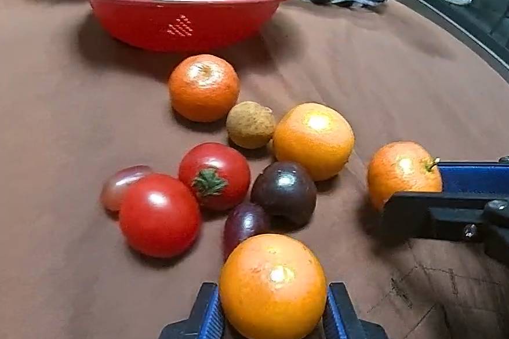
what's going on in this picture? a bunch of small fruits and tomatoes sit on a brown surface near a red bowl, with gripper jaws at the bottom and another gripper on the right.
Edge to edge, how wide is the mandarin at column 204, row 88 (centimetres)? 4.3 cm
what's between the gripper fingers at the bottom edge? a round orange fruit
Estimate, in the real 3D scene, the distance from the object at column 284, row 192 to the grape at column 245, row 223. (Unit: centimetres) 2.5 cm
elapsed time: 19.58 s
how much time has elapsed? 19.58 seconds have elapsed.
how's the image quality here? fairly clear but a bit soft, with shiny highlights
